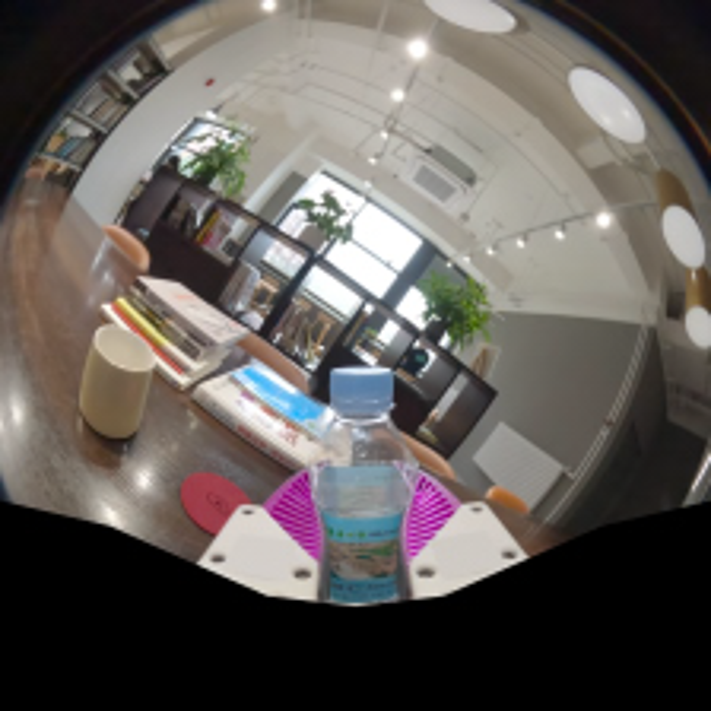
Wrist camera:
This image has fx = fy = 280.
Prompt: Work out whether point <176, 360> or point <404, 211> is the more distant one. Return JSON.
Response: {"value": "point <404, 211>"}

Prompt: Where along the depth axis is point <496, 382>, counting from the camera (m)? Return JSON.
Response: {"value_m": 4.38}

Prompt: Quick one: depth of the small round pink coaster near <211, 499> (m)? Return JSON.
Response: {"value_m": 0.23}

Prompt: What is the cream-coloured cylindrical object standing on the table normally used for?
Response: Holding drinks

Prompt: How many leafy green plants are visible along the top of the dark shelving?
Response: Three

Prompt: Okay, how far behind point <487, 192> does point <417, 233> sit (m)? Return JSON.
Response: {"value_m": 2.19}

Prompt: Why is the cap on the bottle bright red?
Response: The cap on the bottle is not red; it is light blue.

